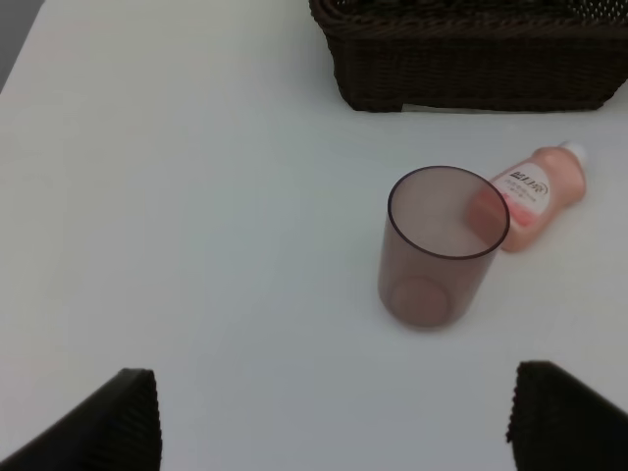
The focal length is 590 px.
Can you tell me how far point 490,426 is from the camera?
0.355 m

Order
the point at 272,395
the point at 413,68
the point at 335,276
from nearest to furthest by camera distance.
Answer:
the point at 272,395
the point at 335,276
the point at 413,68

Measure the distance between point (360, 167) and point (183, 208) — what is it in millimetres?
145

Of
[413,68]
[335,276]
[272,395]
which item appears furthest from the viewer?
[413,68]

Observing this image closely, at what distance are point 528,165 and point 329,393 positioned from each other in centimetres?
22.3

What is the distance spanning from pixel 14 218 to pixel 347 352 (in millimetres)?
266

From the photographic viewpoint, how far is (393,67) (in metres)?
0.477

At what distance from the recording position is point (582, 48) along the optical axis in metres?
0.459

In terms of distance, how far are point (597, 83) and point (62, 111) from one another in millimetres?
451

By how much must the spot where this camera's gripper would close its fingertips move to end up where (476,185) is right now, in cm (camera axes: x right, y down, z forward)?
(8.7, -6.1, 22.2)

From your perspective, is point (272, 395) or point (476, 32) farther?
point (476, 32)

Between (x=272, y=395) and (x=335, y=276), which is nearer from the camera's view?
(x=272, y=395)

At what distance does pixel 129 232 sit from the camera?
1.437ft

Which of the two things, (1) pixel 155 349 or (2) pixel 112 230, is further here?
(2) pixel 112 230

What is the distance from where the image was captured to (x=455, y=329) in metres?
0.394

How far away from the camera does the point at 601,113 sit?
52.9 cm

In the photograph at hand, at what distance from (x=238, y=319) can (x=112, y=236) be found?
118mm

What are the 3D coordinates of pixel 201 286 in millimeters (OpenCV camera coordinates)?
(-81, 33, 411)

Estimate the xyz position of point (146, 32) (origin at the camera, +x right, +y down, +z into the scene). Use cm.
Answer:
(-17.0, -20.3, 59.1)

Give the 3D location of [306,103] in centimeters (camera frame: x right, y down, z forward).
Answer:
(-1.2, -12.1, 53.2)

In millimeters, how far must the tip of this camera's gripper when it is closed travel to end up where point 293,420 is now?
244

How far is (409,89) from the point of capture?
50.1 centimetres

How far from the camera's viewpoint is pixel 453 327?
1.295ft

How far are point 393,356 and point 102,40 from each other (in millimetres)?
422

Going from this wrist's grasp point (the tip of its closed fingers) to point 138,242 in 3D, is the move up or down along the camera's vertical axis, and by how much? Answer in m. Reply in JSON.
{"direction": "up", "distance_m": 0.027}

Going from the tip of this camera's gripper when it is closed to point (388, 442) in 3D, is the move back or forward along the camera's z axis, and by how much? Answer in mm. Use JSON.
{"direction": "forward", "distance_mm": 224}

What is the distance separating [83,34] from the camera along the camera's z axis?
1.929 ft
